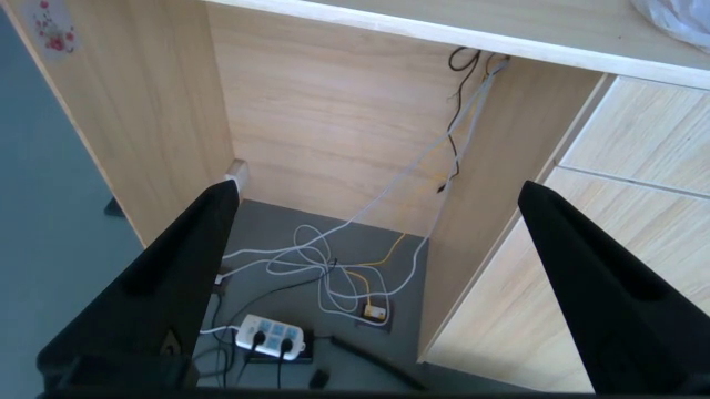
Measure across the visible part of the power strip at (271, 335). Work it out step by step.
Actual size: about 8.7 cm
Opposite edges: (267, 353), (275, 321)
Size in pixels = sqrt((275 - 267)^2 + (353 - 321)^2) = 33 px
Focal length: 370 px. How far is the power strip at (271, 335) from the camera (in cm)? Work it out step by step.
Distance = focal length * actual size / size in pixels = 370 * 8.7 / 33 = 97.5 cm
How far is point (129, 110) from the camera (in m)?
0.728
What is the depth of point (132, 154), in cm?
77.0
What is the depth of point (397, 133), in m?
1.073
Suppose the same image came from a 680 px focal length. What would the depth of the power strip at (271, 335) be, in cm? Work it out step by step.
Distance = focal length * actual size / size in pixels = 680 * 8.7 / 33 = 179.3 cm
